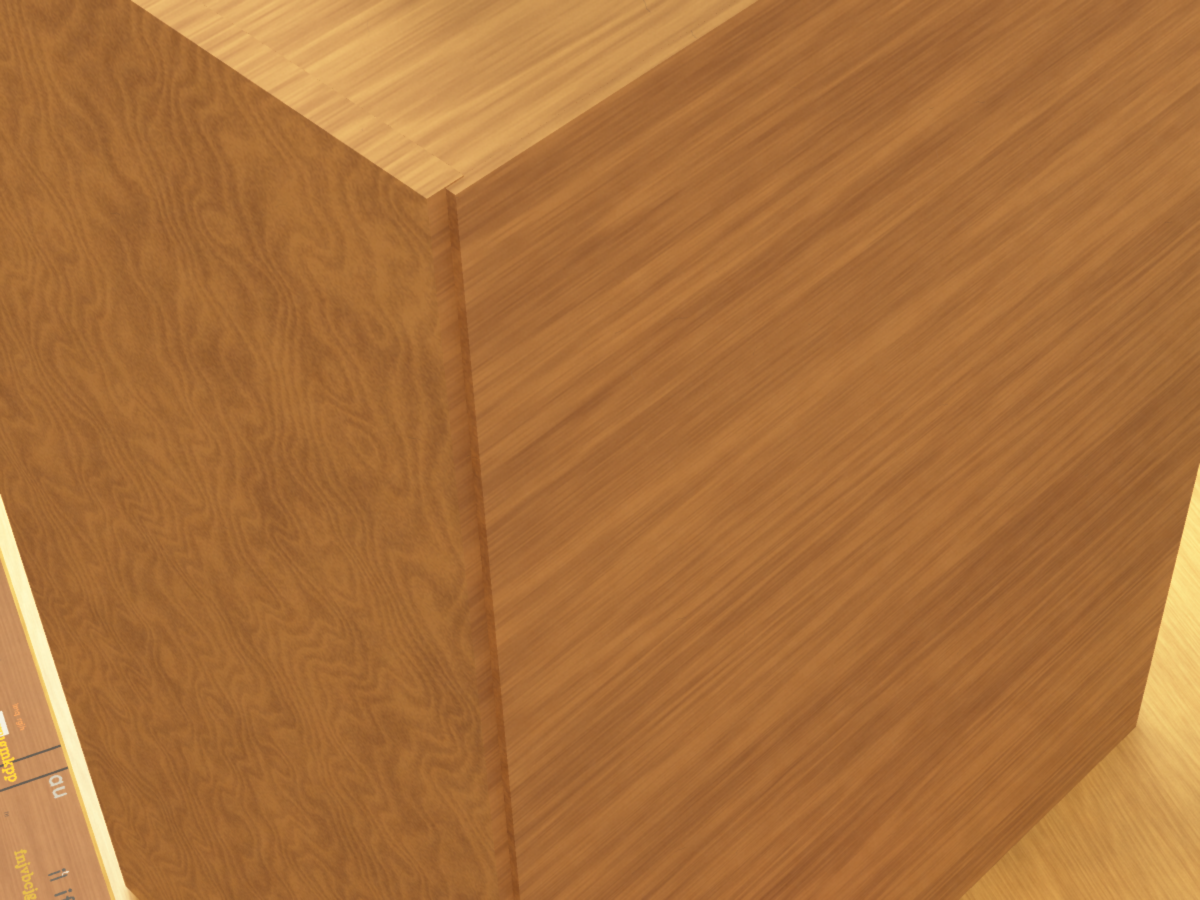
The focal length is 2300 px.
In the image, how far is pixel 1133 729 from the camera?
47.16 inches

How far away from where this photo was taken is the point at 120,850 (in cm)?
111.5

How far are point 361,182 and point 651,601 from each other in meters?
0.213

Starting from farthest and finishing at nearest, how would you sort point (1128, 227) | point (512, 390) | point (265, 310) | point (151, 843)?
point (151, 843) → point (1128, 227) → point (265, 310) → point (512, 390)

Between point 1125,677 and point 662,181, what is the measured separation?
2.014ft

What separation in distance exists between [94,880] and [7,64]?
1.437 meters

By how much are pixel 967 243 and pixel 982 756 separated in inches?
13.98

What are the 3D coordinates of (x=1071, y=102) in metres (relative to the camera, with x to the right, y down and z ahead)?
(0.156, -0.115, 0.761)

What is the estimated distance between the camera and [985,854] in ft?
3.686

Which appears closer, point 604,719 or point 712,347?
point 712,347

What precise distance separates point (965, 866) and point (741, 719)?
0.327m

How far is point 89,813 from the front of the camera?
1.178m

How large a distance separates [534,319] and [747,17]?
0.315 ft

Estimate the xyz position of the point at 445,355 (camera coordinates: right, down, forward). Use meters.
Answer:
(-0.039, -0.024, 0.583)

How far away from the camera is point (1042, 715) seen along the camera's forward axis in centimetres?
107.6

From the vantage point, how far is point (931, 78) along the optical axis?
68.4 cm

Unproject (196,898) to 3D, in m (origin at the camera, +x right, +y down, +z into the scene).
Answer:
(-0.186, 0.206, 1.058)

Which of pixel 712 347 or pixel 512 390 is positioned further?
pixel 712 347

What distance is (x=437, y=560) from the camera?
65.4 centimetres

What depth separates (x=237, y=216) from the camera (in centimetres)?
62.7

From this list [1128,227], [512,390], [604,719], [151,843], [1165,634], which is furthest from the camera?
[1165,634]

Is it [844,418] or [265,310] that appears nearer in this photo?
[265,310]

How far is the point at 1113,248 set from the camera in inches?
33.48
